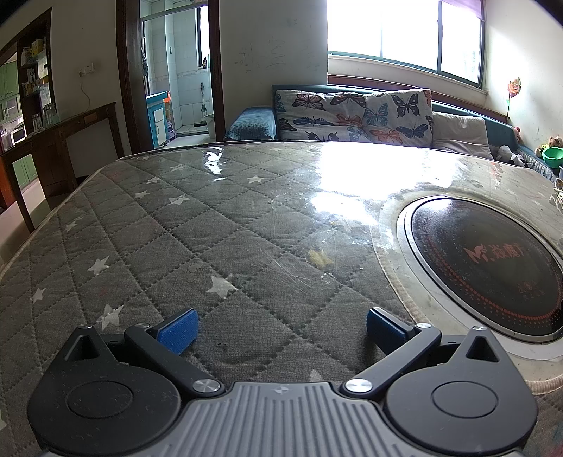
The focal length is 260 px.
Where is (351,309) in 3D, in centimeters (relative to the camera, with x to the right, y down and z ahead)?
(4.8, 4.2, 18.0)

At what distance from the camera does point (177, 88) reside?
3282 millimetres

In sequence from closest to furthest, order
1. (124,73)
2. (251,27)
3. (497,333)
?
(497,333) < (251,27) < (124,73)

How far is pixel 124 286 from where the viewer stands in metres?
0.196

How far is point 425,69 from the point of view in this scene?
2.170m

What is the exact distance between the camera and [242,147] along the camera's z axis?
479 millimetres

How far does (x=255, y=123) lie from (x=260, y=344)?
4.171 ft

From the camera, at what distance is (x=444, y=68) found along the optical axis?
6.983ft

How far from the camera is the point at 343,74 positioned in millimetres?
2194

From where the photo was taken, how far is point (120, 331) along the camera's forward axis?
160mm

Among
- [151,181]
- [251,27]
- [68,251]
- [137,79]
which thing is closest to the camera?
[68,251]

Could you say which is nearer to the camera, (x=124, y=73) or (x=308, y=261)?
(x=308, y=261)

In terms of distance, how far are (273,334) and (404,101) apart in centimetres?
202.4

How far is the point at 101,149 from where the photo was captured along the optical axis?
6.281ft

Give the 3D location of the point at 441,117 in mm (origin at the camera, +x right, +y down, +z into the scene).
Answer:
(1249, -1060, 1617)

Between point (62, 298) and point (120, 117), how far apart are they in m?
2.416

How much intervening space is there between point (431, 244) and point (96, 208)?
0.434 metres

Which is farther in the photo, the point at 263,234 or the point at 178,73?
the point at 178,73

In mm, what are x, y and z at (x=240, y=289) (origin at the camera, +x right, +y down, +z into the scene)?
(-33, 29, 196)

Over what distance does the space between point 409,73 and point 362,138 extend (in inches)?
62.06

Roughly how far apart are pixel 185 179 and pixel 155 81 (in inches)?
168.14

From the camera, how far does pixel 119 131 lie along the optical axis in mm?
1873

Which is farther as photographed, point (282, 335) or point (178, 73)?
point (178, 73)
